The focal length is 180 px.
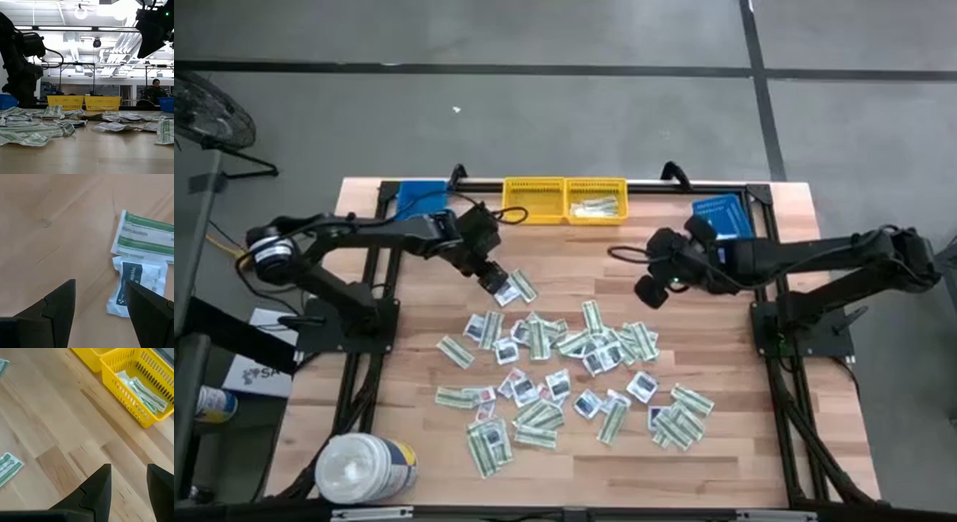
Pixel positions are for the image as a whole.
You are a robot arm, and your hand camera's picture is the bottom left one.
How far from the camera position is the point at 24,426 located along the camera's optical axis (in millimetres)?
302

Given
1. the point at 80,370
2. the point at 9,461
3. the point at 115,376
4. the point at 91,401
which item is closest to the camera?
the point at 9,461

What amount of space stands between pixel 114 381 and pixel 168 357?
1.719 metres

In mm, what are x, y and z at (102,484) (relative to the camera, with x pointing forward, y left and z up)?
(76, -7, -21)

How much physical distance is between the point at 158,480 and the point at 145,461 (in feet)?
0.741

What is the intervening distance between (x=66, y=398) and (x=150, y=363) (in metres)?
0.179

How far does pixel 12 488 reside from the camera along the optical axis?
0.260 metres

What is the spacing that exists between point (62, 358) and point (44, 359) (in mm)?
35

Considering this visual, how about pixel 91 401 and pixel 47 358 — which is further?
pixel 47 358

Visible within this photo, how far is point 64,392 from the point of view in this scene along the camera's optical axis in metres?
0.340

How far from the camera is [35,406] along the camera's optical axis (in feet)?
1.054

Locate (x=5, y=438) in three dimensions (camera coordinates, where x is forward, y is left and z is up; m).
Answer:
(0.291, 0.120, -0.006)

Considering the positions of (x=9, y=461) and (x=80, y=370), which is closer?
(x=9, y=461)

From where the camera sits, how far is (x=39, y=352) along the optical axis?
1.239ft

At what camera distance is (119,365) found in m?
0.356

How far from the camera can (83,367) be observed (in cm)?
37.3

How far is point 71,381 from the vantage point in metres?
0.354
